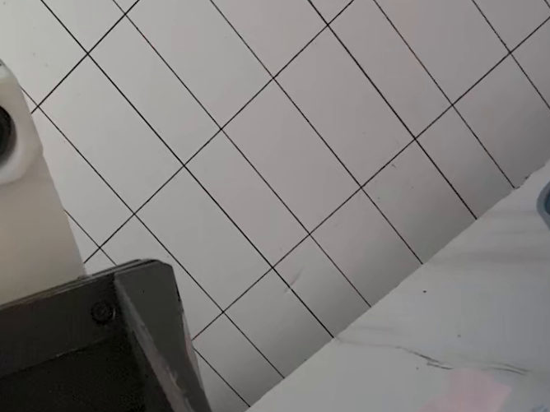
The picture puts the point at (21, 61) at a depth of 57.9 cm.
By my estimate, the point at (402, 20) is 67.9 cm from the camera.
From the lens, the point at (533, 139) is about 74.7 cm away.
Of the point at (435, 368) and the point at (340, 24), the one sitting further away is the point at (340, 24).
